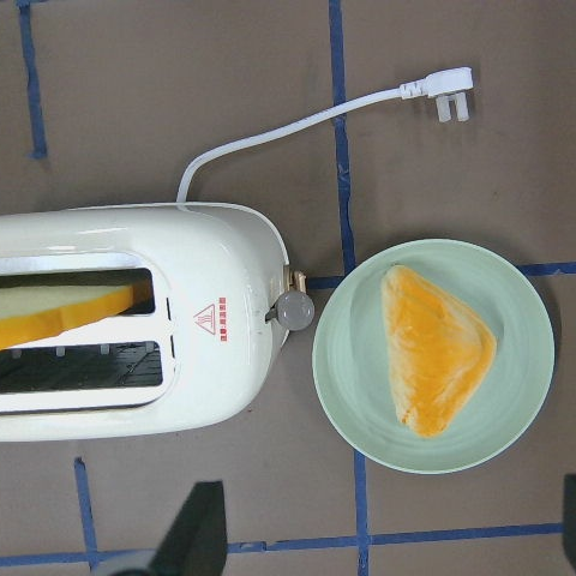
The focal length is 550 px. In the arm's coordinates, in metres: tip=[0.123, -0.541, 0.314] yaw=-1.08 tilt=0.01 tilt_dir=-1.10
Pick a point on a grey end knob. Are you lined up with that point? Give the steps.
Grey end knob: at (292, 311)
Spot straight below the gripper: (360, 322)
Offset right in the image ≈ -0.044 m
Offset up in the image ≈ 0.029 m
Image right, in the arm's axes = (cos(yaw), sin(yaw)) = (cos(-1.08), sin(-1.08)) = (0.471, -0.882)
Image up, in the arm's axes = (-sin(yaw), cos(yaw)) = (0.882, 0.471)
Move = offset right × image right + offset up × image up = -0.044 × (0.471, -0.882) + 0.029 × (0.882, 0.471) = (0.005, 0.052) m
Target = tip + move = (0.123, -0.541) + (0.005, 0.052) = (0.128, -0.489) m
Distance to move = √(0.005² + 0.052²) = 0.052 m
Lined up (within 0.02 m)? 0.052 ≥ 0.02, so no
